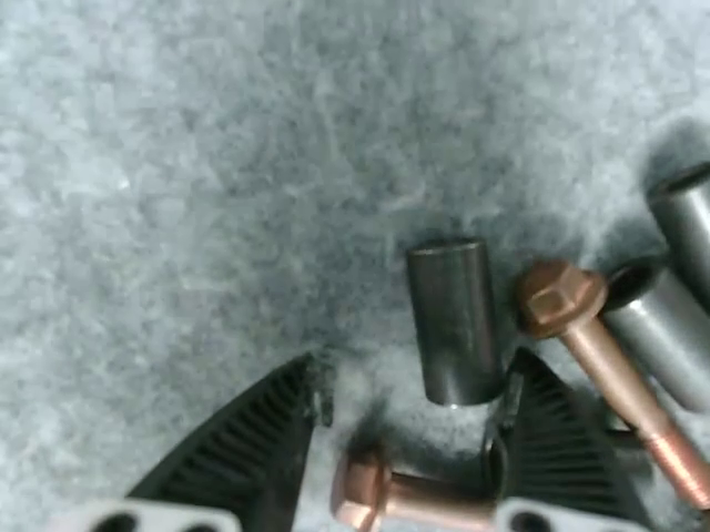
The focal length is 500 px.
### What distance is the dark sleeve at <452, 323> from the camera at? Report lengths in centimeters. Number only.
9.8

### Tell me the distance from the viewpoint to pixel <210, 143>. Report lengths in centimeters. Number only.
10.1

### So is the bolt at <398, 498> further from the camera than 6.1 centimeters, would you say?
yes

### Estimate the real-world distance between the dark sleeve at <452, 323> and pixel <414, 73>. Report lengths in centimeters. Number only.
5.0

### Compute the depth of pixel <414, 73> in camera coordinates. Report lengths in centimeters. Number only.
9.9

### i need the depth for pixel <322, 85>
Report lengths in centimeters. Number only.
10.0

